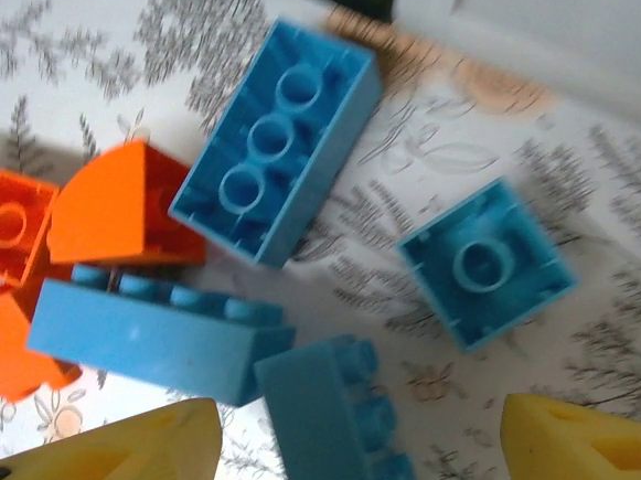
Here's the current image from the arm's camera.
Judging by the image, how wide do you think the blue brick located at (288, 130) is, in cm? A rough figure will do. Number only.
4

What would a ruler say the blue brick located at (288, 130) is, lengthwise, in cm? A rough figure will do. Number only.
6

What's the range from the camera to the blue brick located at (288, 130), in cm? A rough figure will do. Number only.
12

